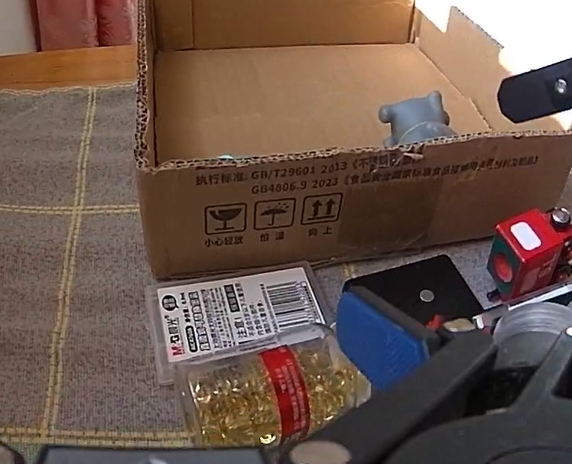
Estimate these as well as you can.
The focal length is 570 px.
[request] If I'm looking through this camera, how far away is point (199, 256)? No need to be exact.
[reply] Roughly 11 inches.
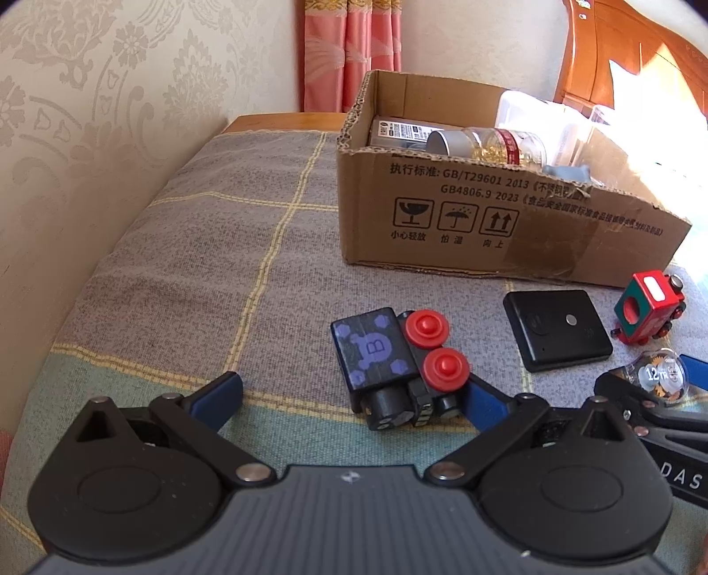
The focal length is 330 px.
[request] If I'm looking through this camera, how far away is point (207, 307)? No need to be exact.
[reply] Roughly 7 inches.
